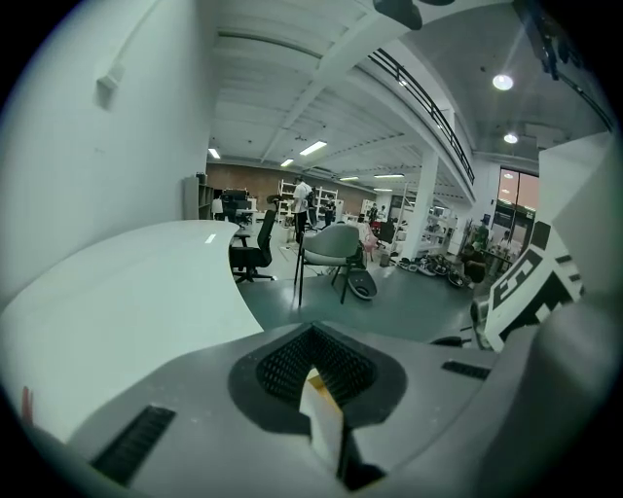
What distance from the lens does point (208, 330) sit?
146mm

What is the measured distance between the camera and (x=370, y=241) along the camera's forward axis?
137.75 inches

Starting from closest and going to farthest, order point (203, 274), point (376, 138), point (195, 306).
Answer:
point (195, 306), point (203, 274), point (376, 138)

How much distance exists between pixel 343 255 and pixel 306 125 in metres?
3.132

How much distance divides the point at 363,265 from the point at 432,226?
11.943ft

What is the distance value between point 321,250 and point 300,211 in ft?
8.342

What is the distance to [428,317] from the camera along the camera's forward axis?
51.42 inches

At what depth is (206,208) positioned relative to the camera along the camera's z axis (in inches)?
61.89

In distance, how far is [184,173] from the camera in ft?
3.307

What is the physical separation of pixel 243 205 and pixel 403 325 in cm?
407.6

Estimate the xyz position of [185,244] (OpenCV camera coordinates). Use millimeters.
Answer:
(-367, -21, 362)

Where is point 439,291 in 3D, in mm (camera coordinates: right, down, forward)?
(2132, 649, 1908)

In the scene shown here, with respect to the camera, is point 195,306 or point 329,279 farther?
point 329,279

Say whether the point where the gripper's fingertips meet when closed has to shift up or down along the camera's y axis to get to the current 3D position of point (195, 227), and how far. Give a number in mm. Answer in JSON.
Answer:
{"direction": "up", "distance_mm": 164}

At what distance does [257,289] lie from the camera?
1.466 m

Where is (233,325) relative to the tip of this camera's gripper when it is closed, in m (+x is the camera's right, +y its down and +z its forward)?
(-0.104, 0.039, 0.053)

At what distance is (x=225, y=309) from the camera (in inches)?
7.24

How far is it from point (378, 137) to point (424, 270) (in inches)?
118.98

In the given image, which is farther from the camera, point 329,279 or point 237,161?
point 237,161

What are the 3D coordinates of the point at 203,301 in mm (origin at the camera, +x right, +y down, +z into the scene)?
(-158, 74, 188)

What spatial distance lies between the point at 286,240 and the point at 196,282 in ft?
12.471

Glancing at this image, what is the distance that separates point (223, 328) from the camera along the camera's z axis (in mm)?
155

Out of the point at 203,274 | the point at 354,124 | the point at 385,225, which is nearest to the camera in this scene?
the point at 203,274

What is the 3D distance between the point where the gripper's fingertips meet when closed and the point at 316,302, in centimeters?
137.4

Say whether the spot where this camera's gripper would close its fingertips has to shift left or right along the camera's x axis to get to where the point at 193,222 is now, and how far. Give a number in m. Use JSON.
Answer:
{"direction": "left", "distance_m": 0.613}

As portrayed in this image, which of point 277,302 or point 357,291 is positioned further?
point 357,291

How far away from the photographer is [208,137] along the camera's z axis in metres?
1.504
